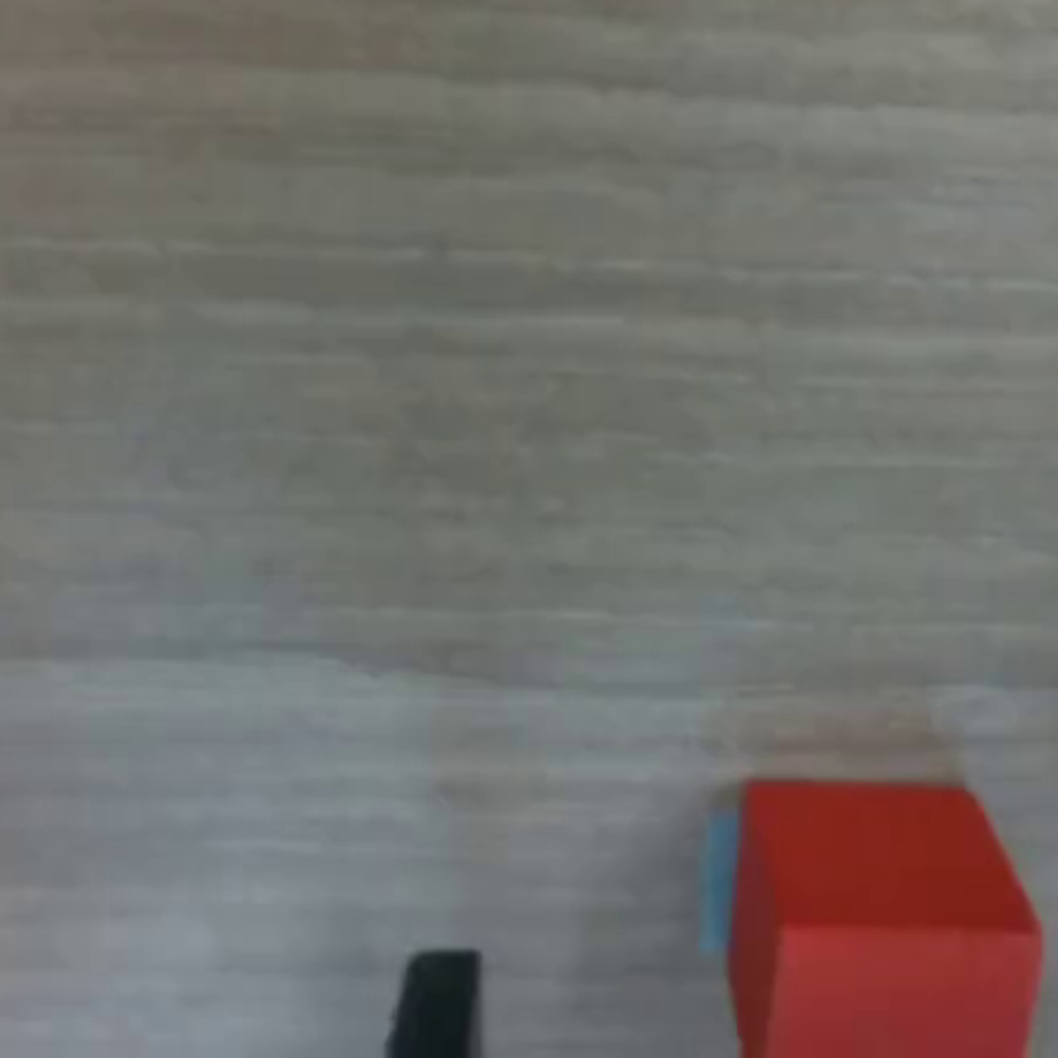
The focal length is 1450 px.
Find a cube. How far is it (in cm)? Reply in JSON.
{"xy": [883, 914], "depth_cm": 13.8}
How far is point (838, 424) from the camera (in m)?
0.14
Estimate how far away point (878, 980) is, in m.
0.14
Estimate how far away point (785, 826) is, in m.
0.15
